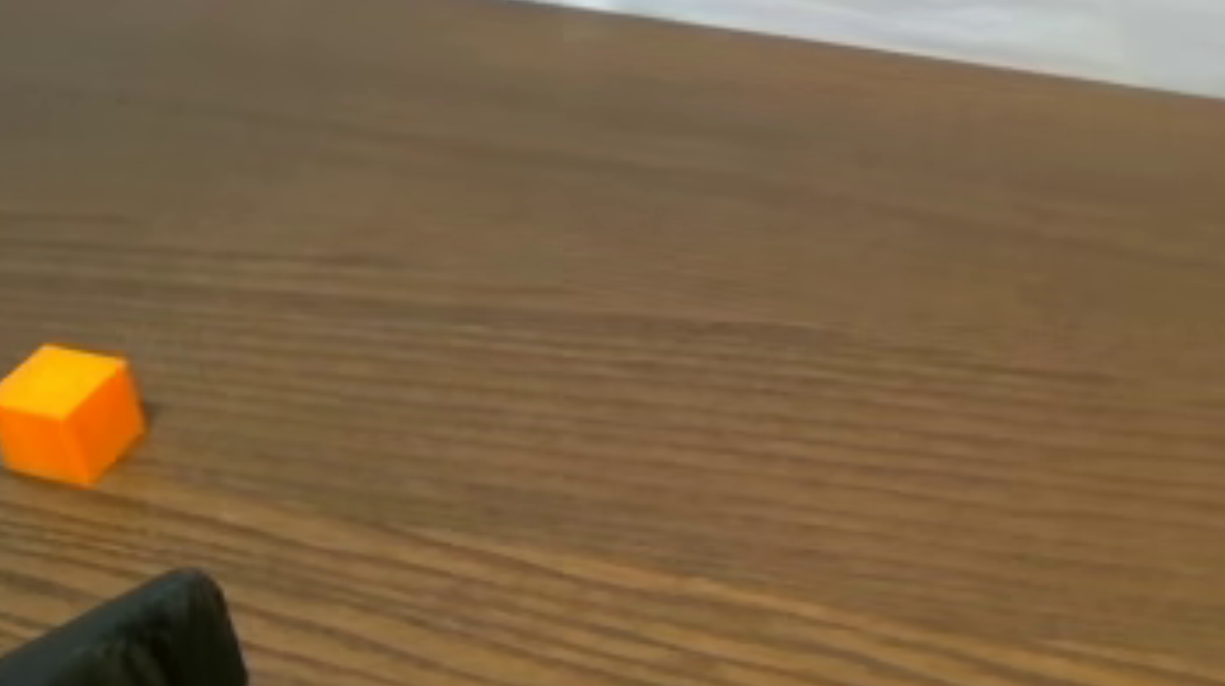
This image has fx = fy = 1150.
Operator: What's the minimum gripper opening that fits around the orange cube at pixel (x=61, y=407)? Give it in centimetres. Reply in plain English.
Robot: The orange cube at pixel (x=61, y=407) is approximately 4.2 cm in width.
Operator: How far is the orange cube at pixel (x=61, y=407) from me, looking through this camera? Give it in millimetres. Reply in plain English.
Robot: The camera is separated from the orange cube at pixel (x=61, y=407) by 317 mm.
